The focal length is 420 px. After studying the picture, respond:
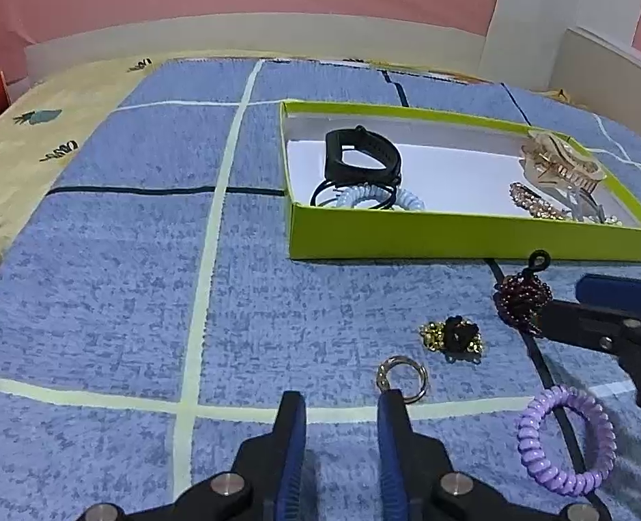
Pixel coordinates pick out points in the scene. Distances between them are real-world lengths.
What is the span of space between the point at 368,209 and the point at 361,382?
83mm

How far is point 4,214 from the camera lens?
636 millimetres

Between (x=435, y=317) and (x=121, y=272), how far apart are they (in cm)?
16.3

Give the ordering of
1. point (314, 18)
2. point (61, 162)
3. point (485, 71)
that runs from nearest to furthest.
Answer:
point (61, 162) → point (314, 18) → point (485, 71)

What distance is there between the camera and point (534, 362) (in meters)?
0.182

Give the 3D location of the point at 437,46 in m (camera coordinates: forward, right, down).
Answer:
(1.335, 0.410, -0.779)

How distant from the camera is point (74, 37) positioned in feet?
3.963

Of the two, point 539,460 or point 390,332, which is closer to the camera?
point 539,460

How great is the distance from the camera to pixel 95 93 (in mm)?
1091

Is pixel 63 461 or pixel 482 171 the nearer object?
pixel 63 461

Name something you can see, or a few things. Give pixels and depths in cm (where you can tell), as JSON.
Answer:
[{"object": "black wristband", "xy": [363, 156], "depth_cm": 31.7}, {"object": "purple coil tie", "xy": [566, 440]}, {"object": "dark beaded bracelet", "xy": [521, 296]}, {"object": "lime-green box", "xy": [472, 238], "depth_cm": 22.3}, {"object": "gold ring", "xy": [402, 375]}]

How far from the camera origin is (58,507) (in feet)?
0.364

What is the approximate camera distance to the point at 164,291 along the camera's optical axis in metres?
0.197

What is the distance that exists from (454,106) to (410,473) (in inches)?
16.92

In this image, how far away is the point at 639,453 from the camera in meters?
0.142

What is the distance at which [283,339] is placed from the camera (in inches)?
7.18

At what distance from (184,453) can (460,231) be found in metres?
0.173

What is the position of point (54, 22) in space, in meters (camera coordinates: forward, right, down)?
(1.149, -0.996, -0.907)
